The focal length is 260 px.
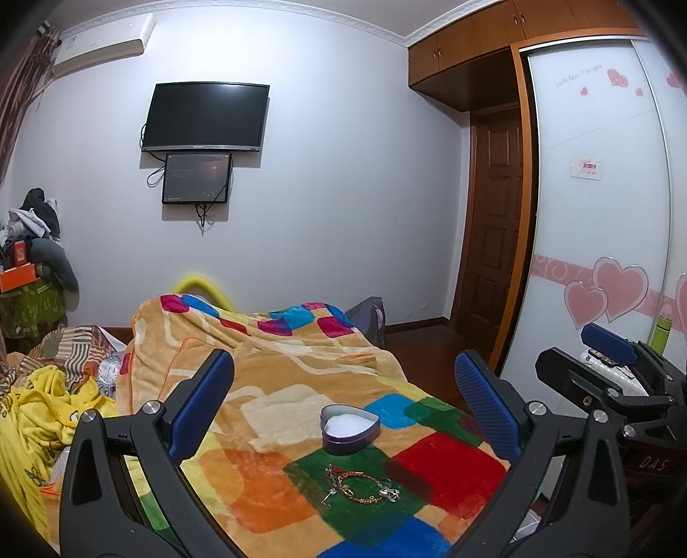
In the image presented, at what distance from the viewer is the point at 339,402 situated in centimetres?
47.4

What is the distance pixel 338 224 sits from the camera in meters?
1.727

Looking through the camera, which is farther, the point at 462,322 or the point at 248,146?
the point at 462,322

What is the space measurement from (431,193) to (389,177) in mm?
430

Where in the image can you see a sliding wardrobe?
(597, 215)

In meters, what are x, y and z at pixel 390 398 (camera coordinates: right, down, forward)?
(0.094, 0.247, 0.493)

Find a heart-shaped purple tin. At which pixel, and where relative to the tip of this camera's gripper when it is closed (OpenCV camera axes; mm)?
[350, 429], offset (11, 215, 248)

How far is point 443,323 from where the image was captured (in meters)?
2.390

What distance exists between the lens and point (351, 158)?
1.649 meters

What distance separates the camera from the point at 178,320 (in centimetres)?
67.7

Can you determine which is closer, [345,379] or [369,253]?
[345,379]

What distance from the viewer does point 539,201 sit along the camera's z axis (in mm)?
955

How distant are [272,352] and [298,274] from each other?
1123mm

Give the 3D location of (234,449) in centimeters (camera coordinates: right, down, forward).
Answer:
(-15.6, 24.6, 29.4)

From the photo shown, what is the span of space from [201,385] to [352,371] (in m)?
0.567

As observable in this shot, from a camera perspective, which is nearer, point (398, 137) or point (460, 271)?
point (398, 137)

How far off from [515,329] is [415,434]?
1.048 m

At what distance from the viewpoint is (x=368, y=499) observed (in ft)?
0.797

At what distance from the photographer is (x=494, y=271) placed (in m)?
1.857

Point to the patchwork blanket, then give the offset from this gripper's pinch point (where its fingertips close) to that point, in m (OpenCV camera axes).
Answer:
[266,386], offset (-0.154, 0.186, 0.349)
